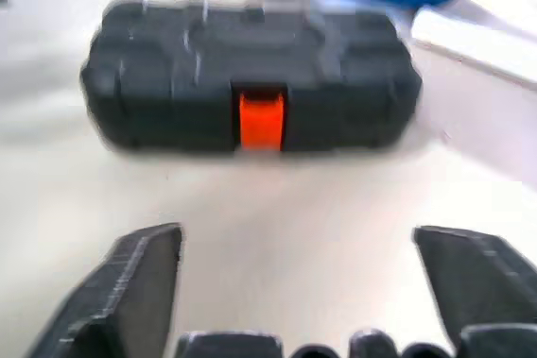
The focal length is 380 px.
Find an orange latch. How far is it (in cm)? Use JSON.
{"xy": [262, 113], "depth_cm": 23.5}
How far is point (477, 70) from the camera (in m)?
0.36
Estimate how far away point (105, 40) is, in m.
0.25
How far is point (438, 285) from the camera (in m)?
0.10
